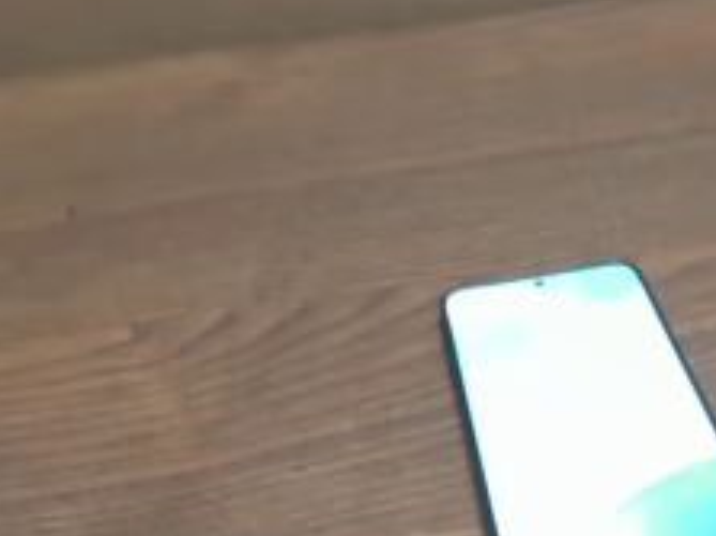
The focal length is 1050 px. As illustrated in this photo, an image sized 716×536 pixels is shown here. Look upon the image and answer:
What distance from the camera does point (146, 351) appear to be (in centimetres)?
40.0

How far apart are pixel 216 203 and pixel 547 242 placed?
0.501 ft

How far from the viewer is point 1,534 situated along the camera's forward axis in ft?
1.10

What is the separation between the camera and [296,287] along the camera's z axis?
41.8cm

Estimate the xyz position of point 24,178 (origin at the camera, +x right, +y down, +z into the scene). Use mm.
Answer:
(-162, -45, 522)

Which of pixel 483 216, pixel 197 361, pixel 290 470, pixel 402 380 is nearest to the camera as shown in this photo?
pixel 290 470

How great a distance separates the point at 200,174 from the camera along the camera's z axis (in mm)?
501

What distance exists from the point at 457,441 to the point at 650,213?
14.7cm

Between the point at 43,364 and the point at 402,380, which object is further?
the point at 43,364

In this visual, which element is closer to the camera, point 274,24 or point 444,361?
point 444,361

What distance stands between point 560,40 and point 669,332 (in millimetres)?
265

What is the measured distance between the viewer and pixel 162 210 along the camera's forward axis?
1.579ft

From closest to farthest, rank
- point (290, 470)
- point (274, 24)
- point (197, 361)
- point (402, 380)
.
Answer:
point (290, 470) < point (402, 380) < point (197, 361) < point (274, 24)

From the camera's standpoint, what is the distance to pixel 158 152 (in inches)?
20.67

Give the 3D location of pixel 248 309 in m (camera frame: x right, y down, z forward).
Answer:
(-0.041, 0.015, 0.411)

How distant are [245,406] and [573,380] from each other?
0.366 feet

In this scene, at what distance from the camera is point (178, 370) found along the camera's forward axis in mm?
386

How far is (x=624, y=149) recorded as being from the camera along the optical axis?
0.47 meters

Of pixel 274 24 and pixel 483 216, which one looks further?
pixel 274 24

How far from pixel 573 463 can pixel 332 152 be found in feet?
0.77

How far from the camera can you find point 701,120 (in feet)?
1.58

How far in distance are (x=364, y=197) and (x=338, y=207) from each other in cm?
1.3

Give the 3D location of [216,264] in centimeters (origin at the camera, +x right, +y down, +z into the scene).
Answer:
(-5.7, -0.2, 43.9)
